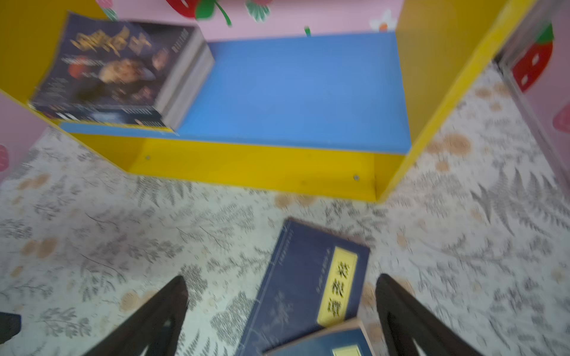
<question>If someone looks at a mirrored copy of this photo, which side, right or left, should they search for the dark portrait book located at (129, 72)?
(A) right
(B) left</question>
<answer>A</answer>
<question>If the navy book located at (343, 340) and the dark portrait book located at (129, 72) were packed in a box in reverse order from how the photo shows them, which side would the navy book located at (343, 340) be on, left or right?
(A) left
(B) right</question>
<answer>A</answer>
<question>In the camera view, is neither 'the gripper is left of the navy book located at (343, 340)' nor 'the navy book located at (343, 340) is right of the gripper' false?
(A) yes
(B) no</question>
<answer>A</answer>
